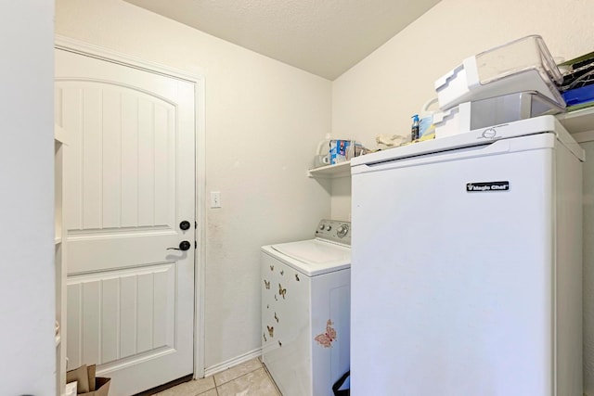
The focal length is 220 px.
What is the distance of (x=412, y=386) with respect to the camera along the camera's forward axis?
744mm

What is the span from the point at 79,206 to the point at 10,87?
1.16 m

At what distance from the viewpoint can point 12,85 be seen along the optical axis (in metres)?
0.38

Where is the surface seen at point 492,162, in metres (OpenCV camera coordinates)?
(0.51, -0.09, 0.58)

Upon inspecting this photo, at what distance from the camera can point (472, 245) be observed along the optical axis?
0.61 metres

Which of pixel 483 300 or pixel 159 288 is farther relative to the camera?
pixel 159 288

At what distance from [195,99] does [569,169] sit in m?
1.87

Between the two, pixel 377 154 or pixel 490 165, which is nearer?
pixel 490 165

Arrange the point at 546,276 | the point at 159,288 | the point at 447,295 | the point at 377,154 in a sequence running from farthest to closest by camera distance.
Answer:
1. the point at 159,288
2. the point at 377,154
3. the point at 447,295
4. the point at 546,276

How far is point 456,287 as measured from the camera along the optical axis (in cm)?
64

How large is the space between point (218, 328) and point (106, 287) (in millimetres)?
769

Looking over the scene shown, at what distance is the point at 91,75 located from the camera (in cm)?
127

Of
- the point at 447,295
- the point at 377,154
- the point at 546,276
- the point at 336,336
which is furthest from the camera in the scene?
the point at 336,336

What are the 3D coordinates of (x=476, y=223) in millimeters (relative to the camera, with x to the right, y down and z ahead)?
(483, 70, 599)

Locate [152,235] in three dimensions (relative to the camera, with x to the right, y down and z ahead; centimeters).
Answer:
(-94, 24, 145)

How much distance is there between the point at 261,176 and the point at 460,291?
1498mm

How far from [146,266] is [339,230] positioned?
54.1 inches

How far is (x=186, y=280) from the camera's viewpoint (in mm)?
1539

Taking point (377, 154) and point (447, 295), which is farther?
point (377, 154)

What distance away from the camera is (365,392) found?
90 centimetres

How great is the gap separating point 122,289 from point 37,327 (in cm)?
119

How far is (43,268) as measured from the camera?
40 centimetres

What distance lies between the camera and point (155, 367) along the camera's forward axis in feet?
4.74
